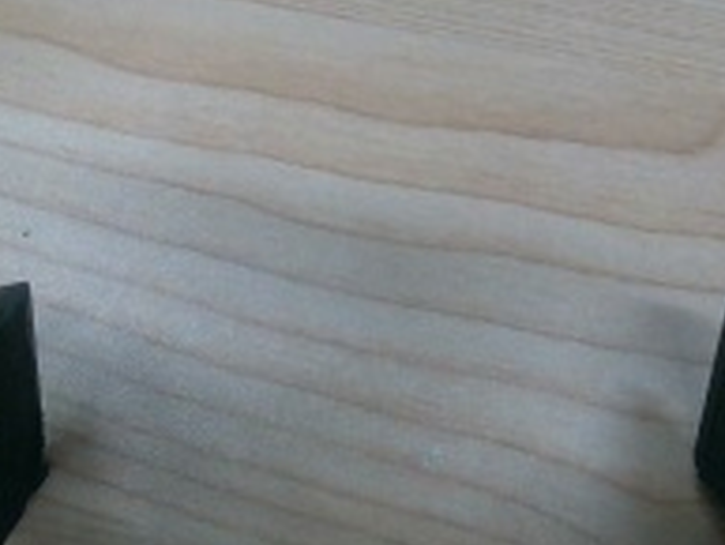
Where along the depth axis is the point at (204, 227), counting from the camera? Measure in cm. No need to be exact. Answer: About 11 centimeters.
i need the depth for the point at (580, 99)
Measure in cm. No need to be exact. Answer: About 13 centimeters from the camera.
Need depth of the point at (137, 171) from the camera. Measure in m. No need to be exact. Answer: The depth is 0.12 meters.
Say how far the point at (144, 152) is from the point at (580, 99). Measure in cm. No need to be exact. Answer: Somewhere around 7 centimeters.
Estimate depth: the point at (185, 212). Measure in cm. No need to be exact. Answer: It's about 12 centimeters away.
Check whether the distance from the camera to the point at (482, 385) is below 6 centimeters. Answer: no
